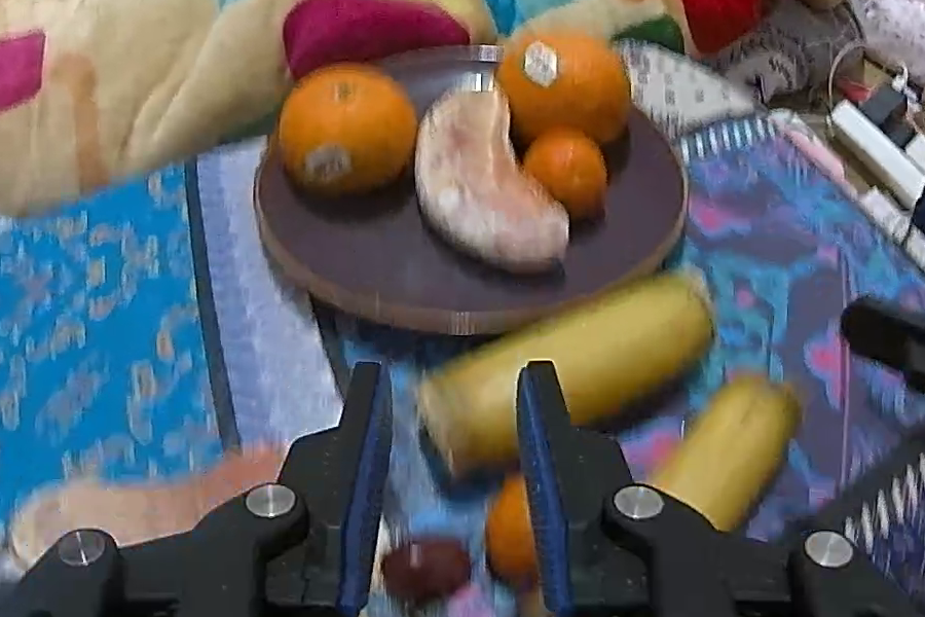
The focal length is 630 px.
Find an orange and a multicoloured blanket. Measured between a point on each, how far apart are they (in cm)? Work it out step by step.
Orange: at (349, 122), depth: about 25.7 cm
Multicoloured blanket: at (70, 39), depth: about 44.8 cm
Difference across the image: about 30.6 cm
Depth difference = 44.8 - 25.7 = 19.1 cm
Total distance = sqrt(difference across the image^2 + depth difference^2) = sqrt(30.6^2 + 19.1^2) = 36.1 cm
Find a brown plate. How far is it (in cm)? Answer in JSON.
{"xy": [366, 252], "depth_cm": 25.9}
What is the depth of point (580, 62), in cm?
27.0
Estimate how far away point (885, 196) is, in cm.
58.8
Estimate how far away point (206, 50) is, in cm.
44.8
